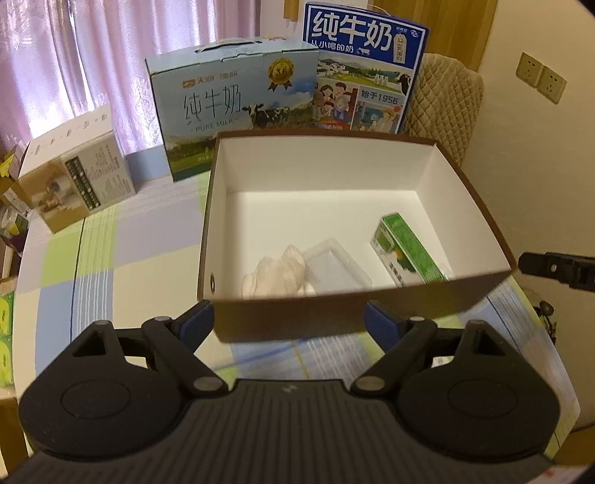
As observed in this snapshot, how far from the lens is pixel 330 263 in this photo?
1.214ft

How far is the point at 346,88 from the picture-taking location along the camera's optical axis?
1.589 ft

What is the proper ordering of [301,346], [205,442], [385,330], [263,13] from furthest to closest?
[263,13] → [301,346] → [385,330] → [205,442]

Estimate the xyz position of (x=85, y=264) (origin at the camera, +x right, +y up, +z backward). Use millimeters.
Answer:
(-310, -42, -336)

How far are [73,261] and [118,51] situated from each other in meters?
1.11

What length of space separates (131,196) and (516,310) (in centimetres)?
68.3

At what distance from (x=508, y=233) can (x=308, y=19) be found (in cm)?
91.5

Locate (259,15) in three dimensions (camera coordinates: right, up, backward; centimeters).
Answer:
(-14.1, 102.5, -97.5)

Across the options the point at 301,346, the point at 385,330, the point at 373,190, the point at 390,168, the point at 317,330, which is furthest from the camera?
the point at 373,190

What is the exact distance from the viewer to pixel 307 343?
305 millimetres

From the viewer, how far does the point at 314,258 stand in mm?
374

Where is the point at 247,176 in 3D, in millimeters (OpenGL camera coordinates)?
(-65, 94, -418)

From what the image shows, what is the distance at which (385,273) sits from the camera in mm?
367

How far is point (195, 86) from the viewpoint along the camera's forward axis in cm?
34.1

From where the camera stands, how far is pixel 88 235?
0.37 m

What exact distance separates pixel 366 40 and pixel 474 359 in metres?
0.52

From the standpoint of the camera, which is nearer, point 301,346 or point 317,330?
point 317,330

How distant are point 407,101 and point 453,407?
1.864ft

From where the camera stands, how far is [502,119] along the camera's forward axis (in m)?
0.65

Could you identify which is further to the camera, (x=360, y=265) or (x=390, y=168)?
(x=390, y=168)

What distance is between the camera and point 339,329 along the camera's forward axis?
0.29 metres

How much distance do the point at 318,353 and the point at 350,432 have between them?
0.27 metres

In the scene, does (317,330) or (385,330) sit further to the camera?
(317,330)
